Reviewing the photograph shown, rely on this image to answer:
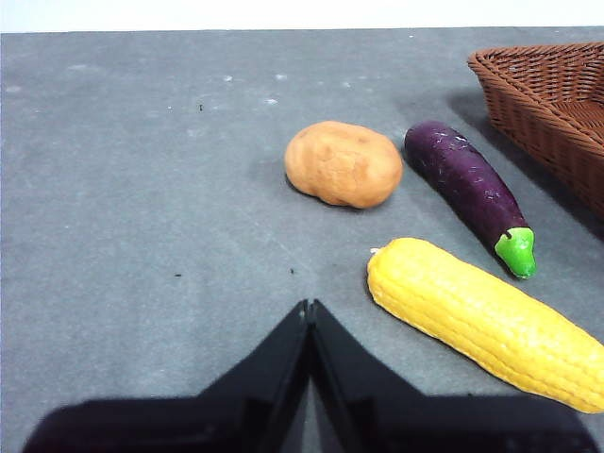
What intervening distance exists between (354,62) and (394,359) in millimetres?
461

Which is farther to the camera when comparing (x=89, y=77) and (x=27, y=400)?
(x=89, y=77)

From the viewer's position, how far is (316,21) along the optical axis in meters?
0.70

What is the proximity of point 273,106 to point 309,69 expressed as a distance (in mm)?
120

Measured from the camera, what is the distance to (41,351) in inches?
9.03

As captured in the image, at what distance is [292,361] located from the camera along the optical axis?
9.4cm

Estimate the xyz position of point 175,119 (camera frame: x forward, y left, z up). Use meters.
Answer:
(0.442, 0.138, 0.111)

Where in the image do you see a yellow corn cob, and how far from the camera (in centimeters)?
(486, 316), 21.0 centimeters

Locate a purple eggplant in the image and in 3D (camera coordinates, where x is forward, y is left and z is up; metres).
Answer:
[469,191], at (0.313, -0.117, 0.026)

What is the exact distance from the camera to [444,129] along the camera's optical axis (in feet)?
1.16

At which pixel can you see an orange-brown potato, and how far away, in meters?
(343, 164), 0.300 meters

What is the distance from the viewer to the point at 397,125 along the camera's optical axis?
1.469 ft

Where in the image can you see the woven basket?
(553, 99)

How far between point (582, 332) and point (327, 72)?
1.458ft

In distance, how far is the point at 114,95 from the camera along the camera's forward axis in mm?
480

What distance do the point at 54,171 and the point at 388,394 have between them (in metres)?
0.37

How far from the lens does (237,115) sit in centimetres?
45.2

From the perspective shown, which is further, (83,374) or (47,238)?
(47,238)

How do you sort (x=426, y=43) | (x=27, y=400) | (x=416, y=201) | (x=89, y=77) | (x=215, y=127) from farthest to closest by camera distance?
(x=426, y=43) → (x=89, y=77) → (x=215, y=127) → (x=416, y=201) → (x=27, y=400)

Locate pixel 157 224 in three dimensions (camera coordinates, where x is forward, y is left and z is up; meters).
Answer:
(0.312, 0.111, 0.002)

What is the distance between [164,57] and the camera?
22.80 inches
